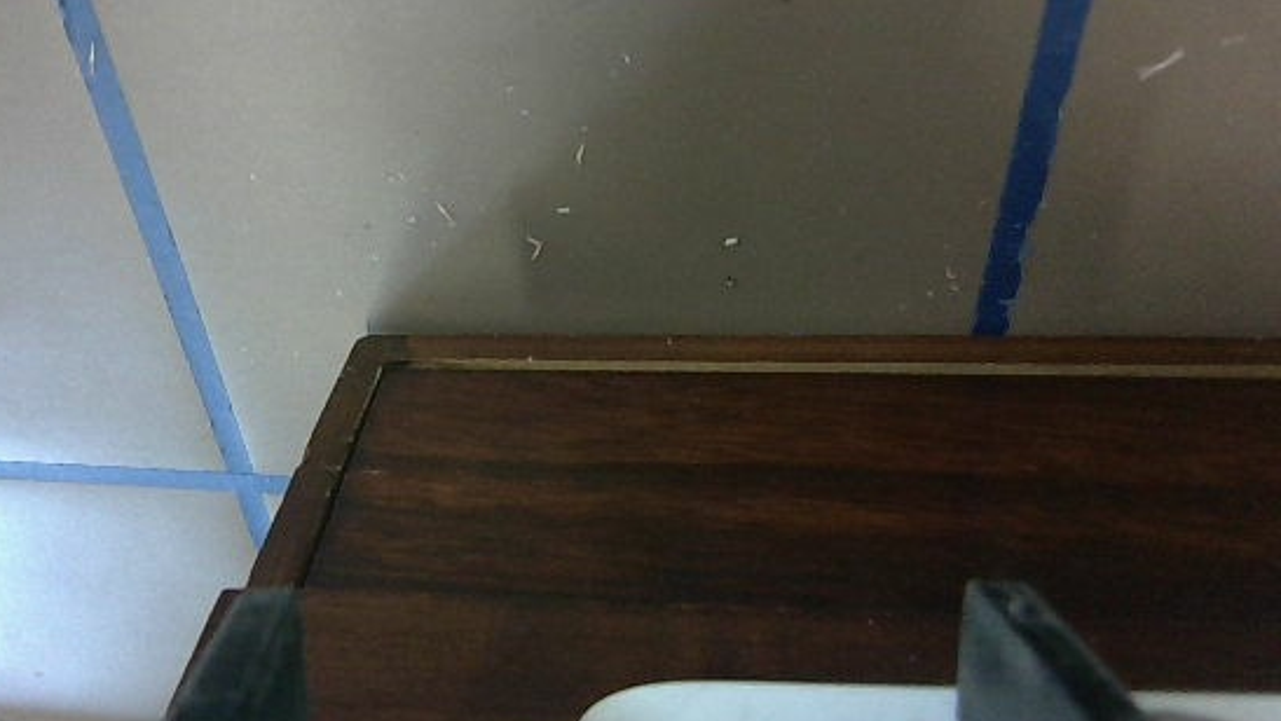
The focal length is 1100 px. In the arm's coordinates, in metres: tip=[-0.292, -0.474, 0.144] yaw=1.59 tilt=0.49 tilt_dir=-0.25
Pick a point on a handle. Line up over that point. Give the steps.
Handle: pixel (638, 708)
Spot straight below the gripper: (687, 117)
Error right in the image: about 0.001 m
Error up in the image: about -0.028 m
Image right, in the arm's axes = (cos(yaw), sin(yaw)) = (cos(1.59), sin(1.59)) = (-0.019, 1.000)
Image up, in the arm's axes = (-sin(yaw), cos(yaw)) = (-1.000, -0.019)
Move = error right * image right + error up * image up = 0.001 * (-0.019, 1.000) + (-0.028) * (-1.000, -0.019) = (0.028, 0.002) m
Target = tip + move = (-0.292, -0.474) + (0.028, 0.002) = (-0.264, -0.472) m
Distance to move = sqrt(0.028^2 + 0.002^2) = 0.028 m
Lined up before moving (within 0.02 m)? 0.028 >= 0.02, so no
